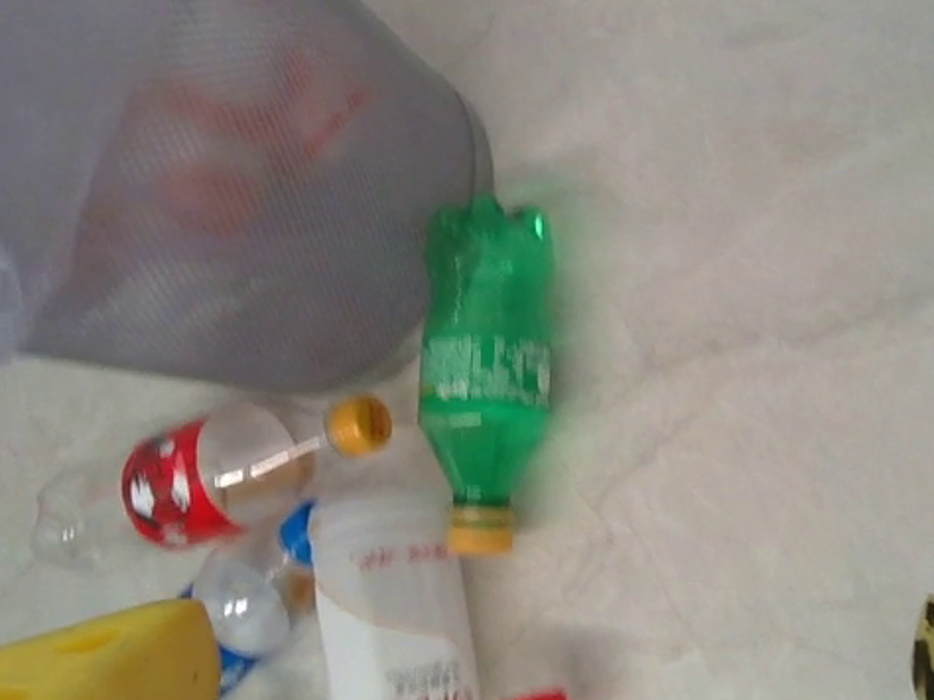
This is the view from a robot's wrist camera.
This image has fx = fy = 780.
> Would the bin at pixel (225, 127) mostly fit inside a crop of the image's left half?
1) yes
2) no
1
> Would taping a card over the left half of the image leave the bin at pixel (225, 127) mostly uncovered?
1) no
2) yes
1
